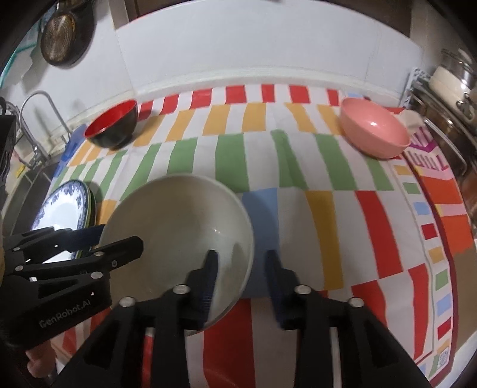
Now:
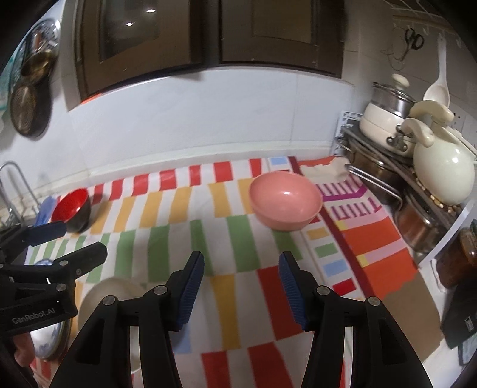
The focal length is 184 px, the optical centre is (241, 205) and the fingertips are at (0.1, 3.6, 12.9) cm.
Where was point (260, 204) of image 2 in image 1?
[350, 126]
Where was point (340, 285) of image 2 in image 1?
[426, 227]
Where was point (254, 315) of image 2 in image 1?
[355, 236]
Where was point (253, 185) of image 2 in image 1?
[344, 104]
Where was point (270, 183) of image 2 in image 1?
[357, 109]
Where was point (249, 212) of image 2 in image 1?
[336, 134]
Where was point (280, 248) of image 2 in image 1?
[373, 173]
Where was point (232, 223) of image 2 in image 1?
[321, 140]
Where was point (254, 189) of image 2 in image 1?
[344, 109]
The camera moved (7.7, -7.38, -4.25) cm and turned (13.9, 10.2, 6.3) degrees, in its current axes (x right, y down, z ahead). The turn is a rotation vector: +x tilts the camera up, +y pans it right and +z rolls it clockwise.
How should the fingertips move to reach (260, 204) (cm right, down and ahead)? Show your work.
In image 1: (350, 126)
Lens distortion: too large to triangulate
Estimated depth ≈ 32.4 cm
Right of the camera = (x - centre x) × depth / focal length = (260 - 241) × 32.4 / 184 = 3.3 cm
Down from the camera = (y - centre y) × depth / focal length = (204 - 205) × 32.4 / 184 = -0.2 cm
Offset = (right, down, depth) - fingertips = (3.3, -0.2, 32.4) - (0.1, 3.6, 12.9) = (3.2, -3.8, 19.5) cm
Is that point where the fingertips would close? no
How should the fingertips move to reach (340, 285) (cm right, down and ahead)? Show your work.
In image 1: (426, 227)
Lens distortion: too large to triangulate
Estimated depth ≈ 22.4 cm
Right of the camera ≈ 14.6 cm
Down from the camera ≈ 11.7 cm
Offset = (right, down, depth) - fingertips = (14.6, 11.7, 22.4) - (0.1, 3.6, 12.9) = (14.5, 8.1, 9.5) cm
Is that point where the fingertips would close? no
